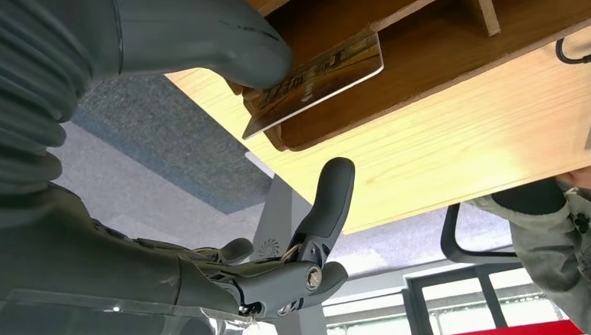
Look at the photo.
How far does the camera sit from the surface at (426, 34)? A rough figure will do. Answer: The distance from the camera to the surface at (426, 34) is 15 centimeters.
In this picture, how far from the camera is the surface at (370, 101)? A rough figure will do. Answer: The range from the camera to the surface at (370, 101) is 14 centimeters.
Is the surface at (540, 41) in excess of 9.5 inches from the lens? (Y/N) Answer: N
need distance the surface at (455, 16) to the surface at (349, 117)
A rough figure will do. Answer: The surface at (455, 16) and the surface at (349, 117) are 6 centimeters apart.
